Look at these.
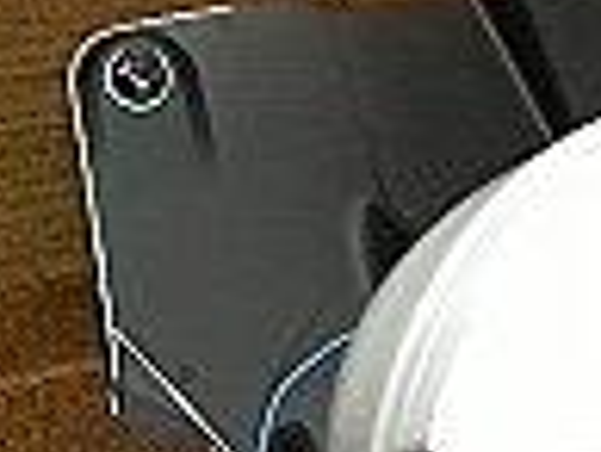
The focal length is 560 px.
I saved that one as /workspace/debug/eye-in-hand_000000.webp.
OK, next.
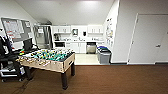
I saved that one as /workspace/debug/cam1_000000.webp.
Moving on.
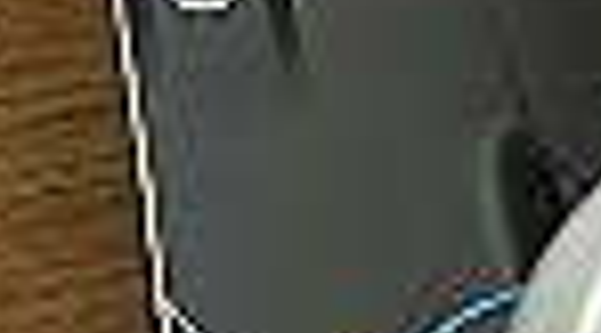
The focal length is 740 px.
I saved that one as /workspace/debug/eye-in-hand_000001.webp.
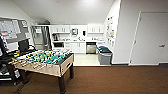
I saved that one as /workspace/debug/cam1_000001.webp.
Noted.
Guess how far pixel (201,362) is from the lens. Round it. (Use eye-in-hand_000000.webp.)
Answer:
40 centimeters
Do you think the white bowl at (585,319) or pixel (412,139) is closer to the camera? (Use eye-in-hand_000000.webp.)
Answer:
the white bowl at (585,319)
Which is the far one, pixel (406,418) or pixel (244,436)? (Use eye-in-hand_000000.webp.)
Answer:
pixel (244,436)
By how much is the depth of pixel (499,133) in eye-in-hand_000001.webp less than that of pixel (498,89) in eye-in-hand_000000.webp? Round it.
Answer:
12 centimeters
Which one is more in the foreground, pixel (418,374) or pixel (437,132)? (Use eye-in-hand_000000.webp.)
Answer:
pixel (418,374)
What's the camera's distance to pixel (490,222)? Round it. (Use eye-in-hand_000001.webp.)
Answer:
42 centimeters
